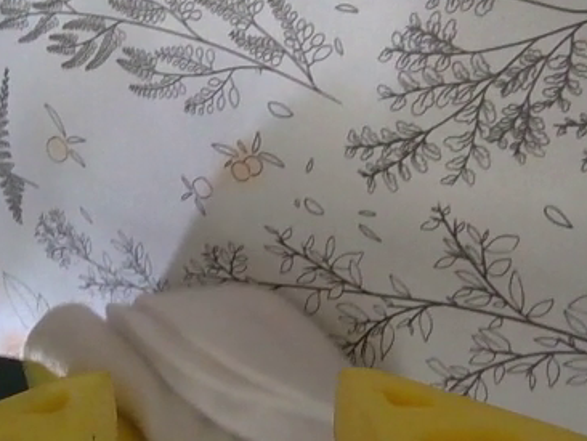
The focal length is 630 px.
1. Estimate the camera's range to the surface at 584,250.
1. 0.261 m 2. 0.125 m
2. 0.125 m
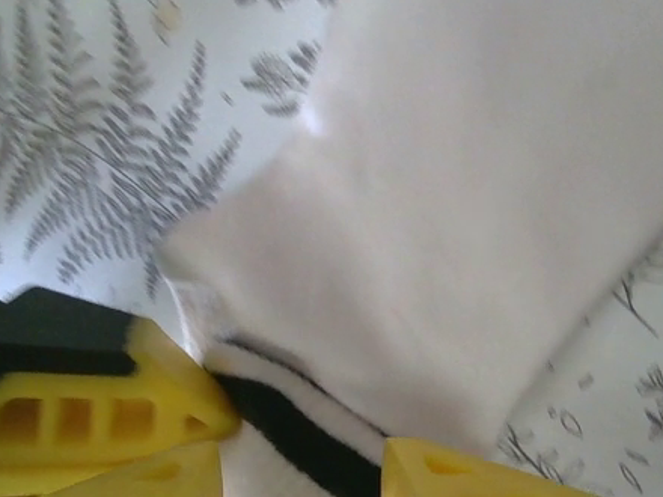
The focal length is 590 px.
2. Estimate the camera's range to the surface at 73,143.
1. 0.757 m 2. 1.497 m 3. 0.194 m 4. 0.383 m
3. 0.194 m
